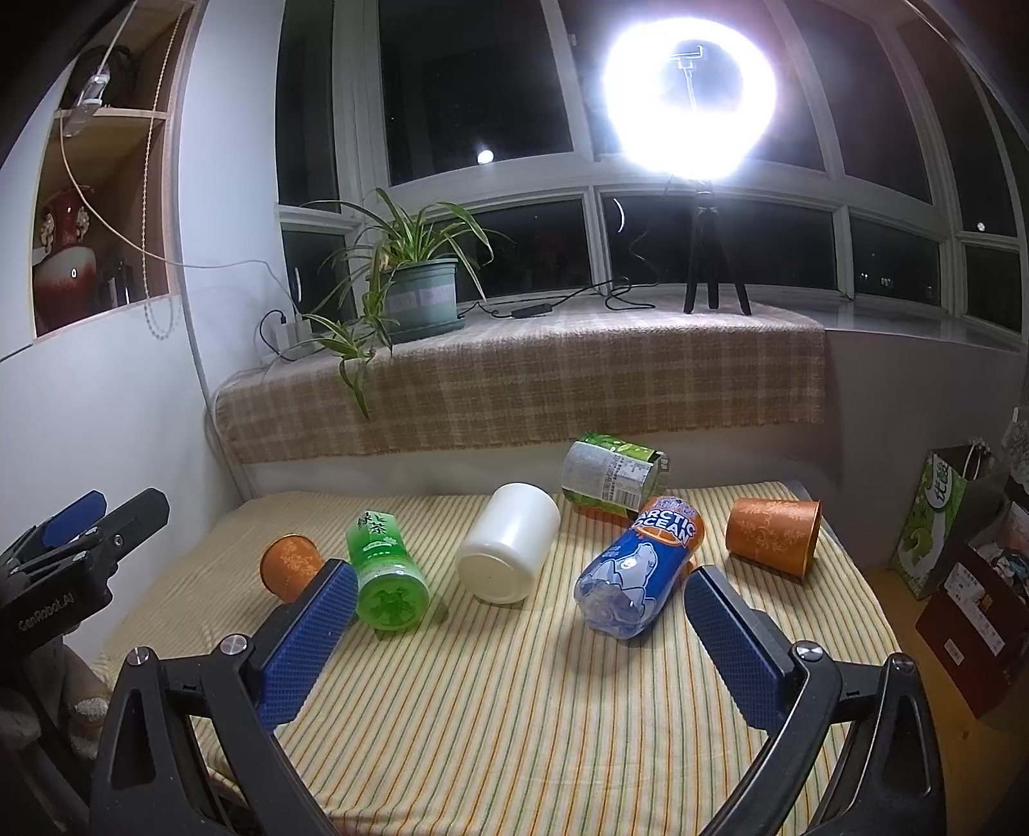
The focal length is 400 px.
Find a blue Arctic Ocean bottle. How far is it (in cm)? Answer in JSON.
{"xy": [637, 573], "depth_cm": 26.1}
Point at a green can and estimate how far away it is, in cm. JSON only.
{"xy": [610, 476], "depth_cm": 39.0}
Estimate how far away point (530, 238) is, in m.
1.122
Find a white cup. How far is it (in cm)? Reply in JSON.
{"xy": [509, 543], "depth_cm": 31.2}
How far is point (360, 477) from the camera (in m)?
0.564
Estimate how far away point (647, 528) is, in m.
0.306
